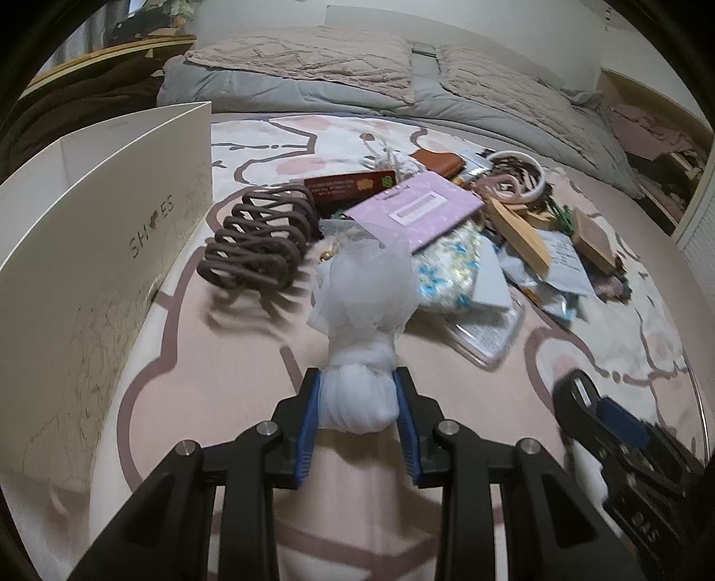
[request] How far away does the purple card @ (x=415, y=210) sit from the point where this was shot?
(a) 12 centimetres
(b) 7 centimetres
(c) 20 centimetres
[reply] c
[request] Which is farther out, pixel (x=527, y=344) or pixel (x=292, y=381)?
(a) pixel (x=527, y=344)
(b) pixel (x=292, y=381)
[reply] a
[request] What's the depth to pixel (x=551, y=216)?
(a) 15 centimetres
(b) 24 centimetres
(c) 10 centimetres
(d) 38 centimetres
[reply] b
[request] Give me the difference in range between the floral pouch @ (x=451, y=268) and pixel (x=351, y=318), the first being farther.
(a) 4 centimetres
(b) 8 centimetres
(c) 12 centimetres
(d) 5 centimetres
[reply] d
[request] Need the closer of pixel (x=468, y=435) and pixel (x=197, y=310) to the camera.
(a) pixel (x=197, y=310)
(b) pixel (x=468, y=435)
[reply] b
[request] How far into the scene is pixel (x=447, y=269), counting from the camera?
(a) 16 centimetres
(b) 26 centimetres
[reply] a
